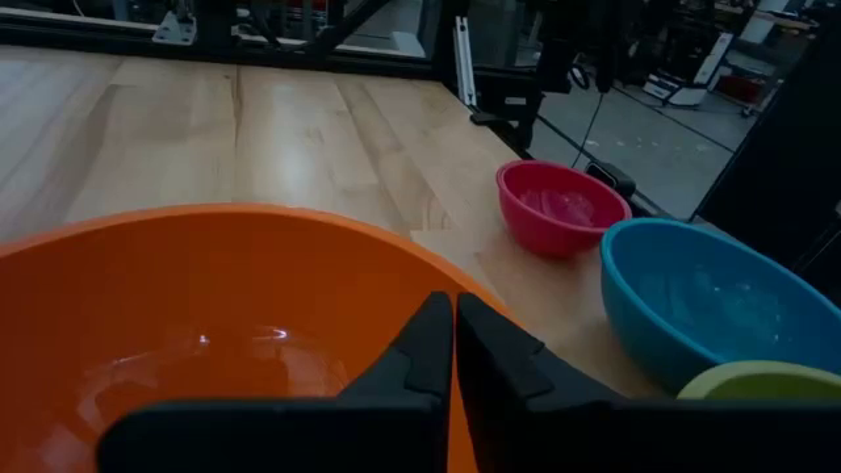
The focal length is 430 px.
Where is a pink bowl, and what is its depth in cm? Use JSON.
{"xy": [561, 208], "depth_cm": 40.0}
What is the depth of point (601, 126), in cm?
358.9
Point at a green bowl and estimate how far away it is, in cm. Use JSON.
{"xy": [743, 380], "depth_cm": 19.1}
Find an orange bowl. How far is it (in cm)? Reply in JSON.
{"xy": [229, 300], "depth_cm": 20.8}
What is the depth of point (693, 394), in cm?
18.6
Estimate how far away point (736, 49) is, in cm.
431.8
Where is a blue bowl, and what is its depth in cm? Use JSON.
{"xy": [707, 308], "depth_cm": 31.0}
